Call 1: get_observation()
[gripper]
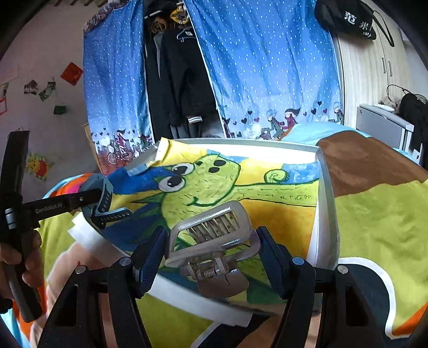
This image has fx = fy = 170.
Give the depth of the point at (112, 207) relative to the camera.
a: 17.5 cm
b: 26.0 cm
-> b: 26.0 cm
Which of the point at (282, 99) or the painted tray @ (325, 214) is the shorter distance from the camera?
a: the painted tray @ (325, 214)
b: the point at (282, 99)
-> a: the painted tray @ (325, 214)
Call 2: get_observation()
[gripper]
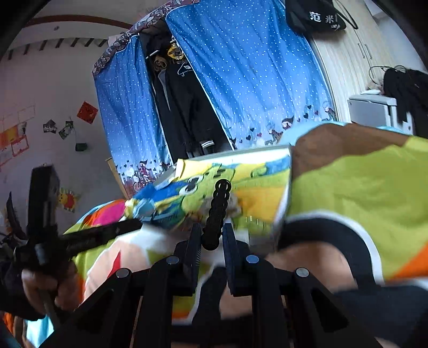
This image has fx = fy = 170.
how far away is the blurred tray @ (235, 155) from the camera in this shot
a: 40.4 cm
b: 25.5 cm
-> a: 40.4 cm
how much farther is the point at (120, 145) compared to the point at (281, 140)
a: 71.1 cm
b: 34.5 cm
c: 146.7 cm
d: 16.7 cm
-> a: 71.1 cm
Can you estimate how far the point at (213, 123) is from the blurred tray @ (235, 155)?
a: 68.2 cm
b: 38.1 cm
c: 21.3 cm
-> a: 68.2 cm
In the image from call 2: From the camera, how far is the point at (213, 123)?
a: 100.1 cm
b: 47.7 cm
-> a: 100.1 cm
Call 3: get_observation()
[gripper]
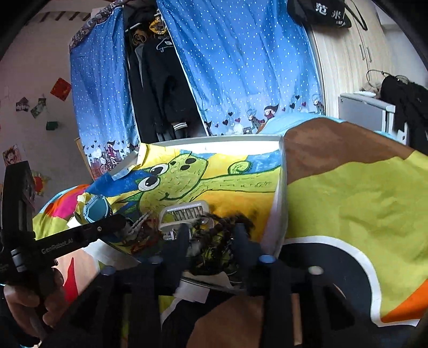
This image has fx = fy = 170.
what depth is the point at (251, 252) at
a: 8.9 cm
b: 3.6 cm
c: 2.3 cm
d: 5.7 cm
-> a: 8.9 cm
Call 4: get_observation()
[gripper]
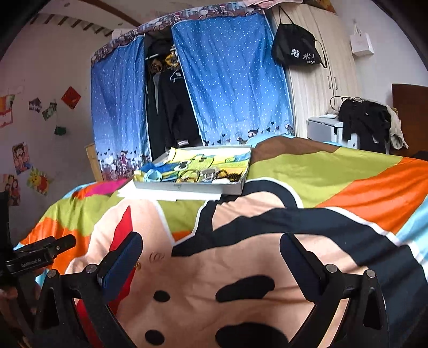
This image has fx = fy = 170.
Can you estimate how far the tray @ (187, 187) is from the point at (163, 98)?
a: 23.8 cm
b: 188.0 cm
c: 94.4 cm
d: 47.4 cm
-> c: 94.4 cm
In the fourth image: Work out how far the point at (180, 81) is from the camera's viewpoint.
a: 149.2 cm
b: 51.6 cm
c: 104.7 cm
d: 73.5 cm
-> c: 104.7 cm
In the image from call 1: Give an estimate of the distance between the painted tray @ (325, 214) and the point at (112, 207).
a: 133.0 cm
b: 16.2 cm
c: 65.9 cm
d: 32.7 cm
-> d: 32.7 cm
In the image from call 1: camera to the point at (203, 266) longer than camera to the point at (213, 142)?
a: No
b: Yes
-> a: No
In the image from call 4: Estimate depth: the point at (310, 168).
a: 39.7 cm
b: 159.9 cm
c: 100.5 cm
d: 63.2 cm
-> a: 39.7 cm
